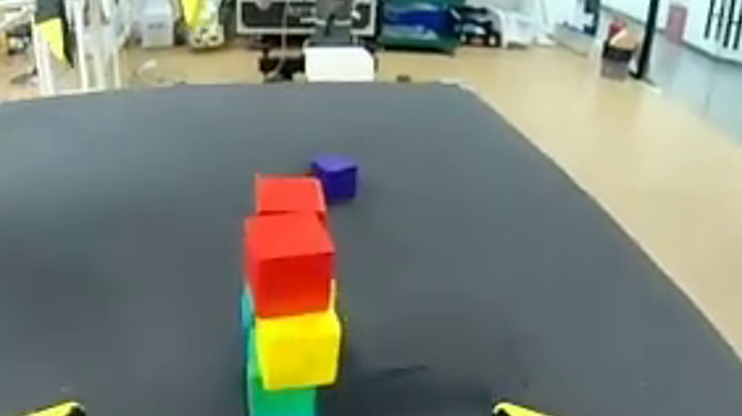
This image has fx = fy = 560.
Input: To pick up the yellow cube at pixel column 296, row 343, how wide is it across (centimetres)?
Output: 3.4
Input: For my lab report, what is the width of the red cube at pixel column 288, row 248 (centimetres)?
Output: 3.3
